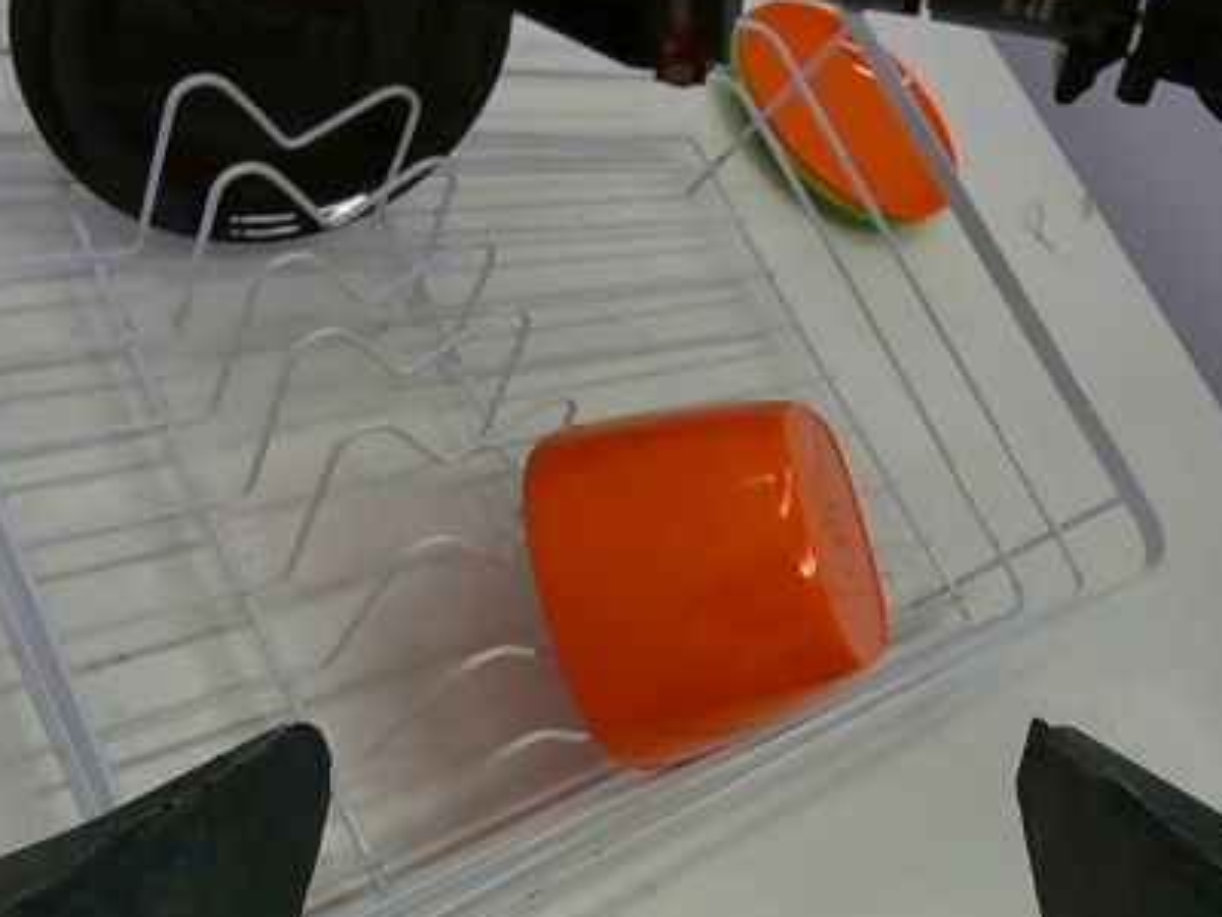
**Question:** Before I do anything, I need to know how wide the orange cup is. Give it in centimetres.
**Answer:** 10.1 cm

**Question:** Who is nearer to the camera, the orange plate @ [844, 84] or the orange cup?
**Answer:** the orange cup

**Question:** For the log: distance between the rack @ [233, 466] and the orange plate @ [844, 84]? Give it in centimetres.
**Answer:** 46.1 cm

